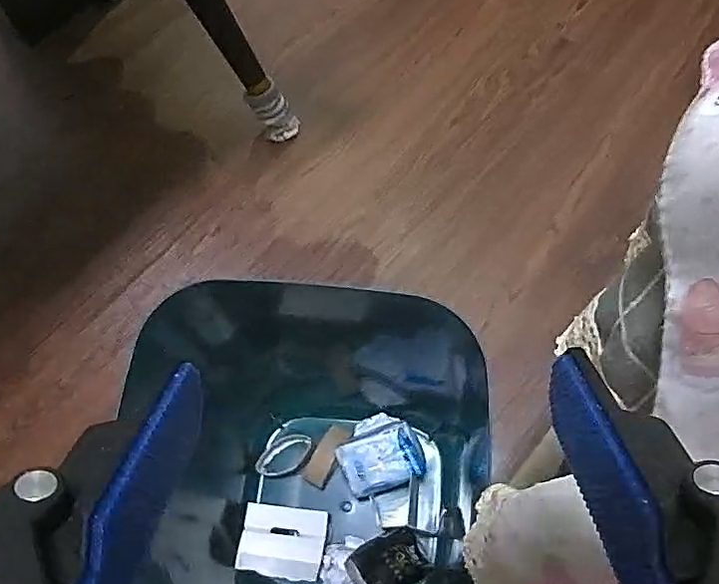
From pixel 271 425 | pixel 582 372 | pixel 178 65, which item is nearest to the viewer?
pixel 582 372

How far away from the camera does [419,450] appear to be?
0.567 metres

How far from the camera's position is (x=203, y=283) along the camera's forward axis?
387 mm

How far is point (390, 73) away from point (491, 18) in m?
0.198

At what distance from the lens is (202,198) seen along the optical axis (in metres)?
0.778

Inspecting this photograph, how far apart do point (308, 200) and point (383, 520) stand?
1.303 ft

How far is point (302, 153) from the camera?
0.792 m

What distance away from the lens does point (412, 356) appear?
0.467 m

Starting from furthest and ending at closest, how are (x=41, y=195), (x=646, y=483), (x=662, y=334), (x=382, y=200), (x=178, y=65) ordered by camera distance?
1. (x=178, y=65)
2. (x=41, y=195)
3. (x=382, y=200)
4. (x=662, y=334)
5. (x=646, y=483)

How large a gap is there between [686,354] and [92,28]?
3.678 feet

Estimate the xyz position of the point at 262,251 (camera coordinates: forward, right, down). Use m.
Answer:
(0.734, -0.117, -0.048)

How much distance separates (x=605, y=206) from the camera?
2.326ft

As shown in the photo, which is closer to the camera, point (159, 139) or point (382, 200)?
point (382, 200)

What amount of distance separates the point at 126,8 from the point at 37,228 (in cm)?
47.9

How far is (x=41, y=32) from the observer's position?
96.4 cm

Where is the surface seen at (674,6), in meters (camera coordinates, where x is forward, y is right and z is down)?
(0.852, 0.537, -0.465)

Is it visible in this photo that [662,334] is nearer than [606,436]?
No

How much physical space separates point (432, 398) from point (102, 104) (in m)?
0.700

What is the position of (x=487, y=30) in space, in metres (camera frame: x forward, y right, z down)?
(0.860, 0.196, -0.396)

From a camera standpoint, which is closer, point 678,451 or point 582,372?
point 678,451

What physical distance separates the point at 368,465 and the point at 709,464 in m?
0.503

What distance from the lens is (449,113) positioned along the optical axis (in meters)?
0.796

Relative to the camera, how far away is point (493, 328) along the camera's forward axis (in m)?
0.662
